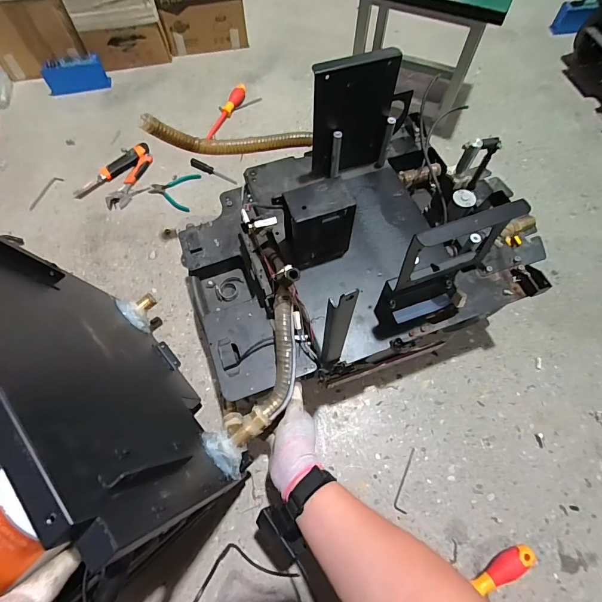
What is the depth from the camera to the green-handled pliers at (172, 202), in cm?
90.2
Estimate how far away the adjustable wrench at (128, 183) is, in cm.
91.3
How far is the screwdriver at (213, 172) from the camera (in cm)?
93.1
